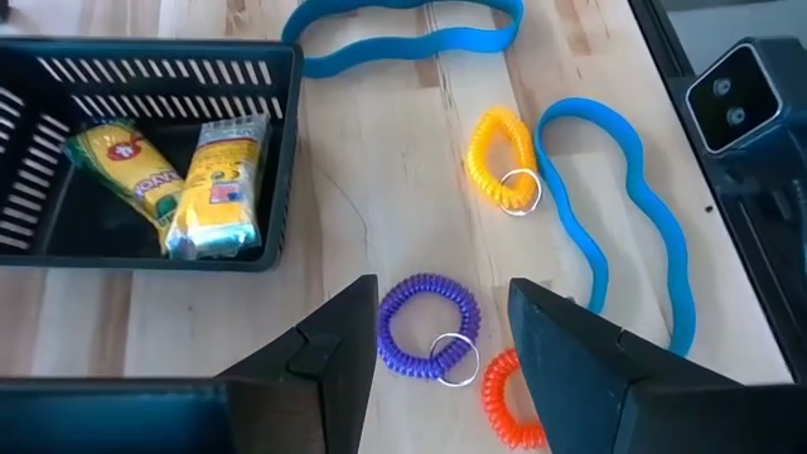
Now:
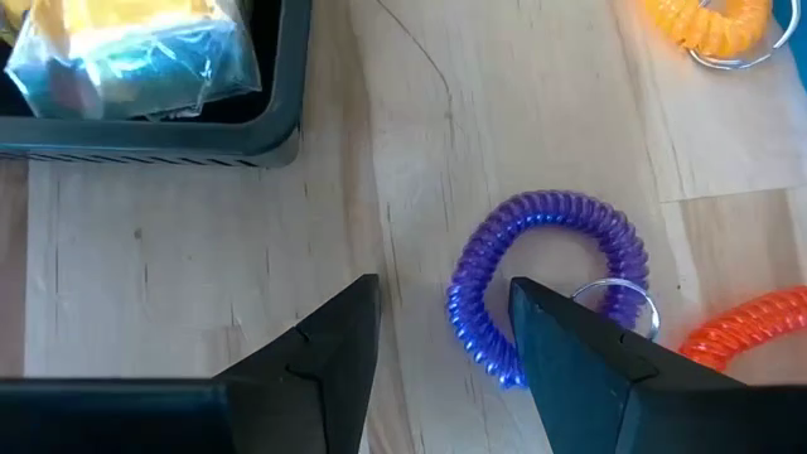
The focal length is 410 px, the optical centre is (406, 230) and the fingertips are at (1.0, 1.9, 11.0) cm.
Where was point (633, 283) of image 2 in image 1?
[464, 335]
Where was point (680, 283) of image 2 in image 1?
[491, 334]
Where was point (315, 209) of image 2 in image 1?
[289, 293]
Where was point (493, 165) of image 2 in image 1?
[389, 266]
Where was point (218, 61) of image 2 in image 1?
[244, 236]
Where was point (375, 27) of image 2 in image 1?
[327, 193]
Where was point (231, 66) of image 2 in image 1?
[249, 237]
